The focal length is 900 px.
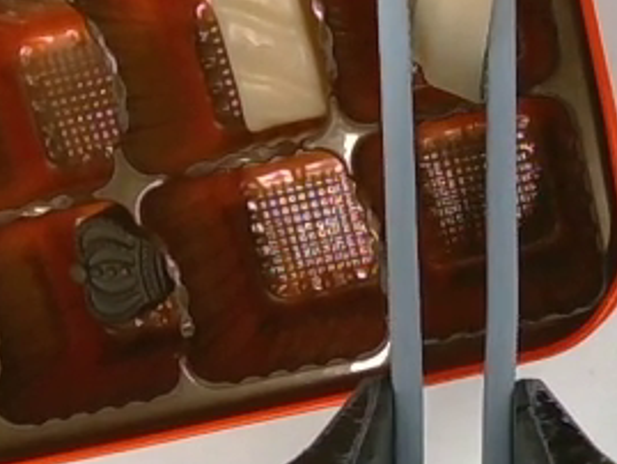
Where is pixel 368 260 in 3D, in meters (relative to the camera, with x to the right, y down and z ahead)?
(0.015, 0.007, 0.217)

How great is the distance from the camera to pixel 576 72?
0.156 metres

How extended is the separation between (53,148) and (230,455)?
0.089 metres

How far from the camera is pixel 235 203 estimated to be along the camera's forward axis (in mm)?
220

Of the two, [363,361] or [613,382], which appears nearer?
[363,361]

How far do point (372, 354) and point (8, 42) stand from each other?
4.42 inches

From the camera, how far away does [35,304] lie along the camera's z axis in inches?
8.35

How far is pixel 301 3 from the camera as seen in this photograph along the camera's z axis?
0.643 ft

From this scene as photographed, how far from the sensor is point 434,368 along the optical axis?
165 mm

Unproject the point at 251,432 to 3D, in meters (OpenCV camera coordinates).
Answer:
(-0.014, 0.053, 0.238)

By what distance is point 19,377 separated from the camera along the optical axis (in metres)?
0.202

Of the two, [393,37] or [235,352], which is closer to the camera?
[393,37]

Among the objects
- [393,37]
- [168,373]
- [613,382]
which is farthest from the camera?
[613,382]

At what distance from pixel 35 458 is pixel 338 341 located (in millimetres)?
64

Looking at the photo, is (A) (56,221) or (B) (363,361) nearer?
(B) (363,361)

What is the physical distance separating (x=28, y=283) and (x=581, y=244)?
0.121 m

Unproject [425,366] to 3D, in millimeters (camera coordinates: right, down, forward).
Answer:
(22, 25, 167)

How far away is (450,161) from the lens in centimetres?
20.8

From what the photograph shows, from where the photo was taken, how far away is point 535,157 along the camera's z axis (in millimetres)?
203

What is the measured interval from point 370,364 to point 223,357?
36 millimetres

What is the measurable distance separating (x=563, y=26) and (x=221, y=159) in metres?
0.076

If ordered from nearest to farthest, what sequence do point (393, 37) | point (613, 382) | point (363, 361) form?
point (393, 37)
point (363, 361)
point (613, 382)

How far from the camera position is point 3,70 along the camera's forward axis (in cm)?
22.1
